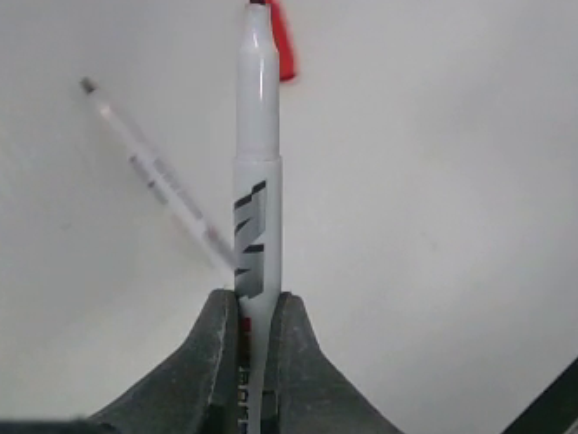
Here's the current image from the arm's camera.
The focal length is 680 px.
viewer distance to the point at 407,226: 0.330 m
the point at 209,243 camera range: 0.295 m
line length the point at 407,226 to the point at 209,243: 0.099 m
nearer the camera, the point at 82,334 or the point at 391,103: the point at 82,334
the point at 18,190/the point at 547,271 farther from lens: the point at 547,271
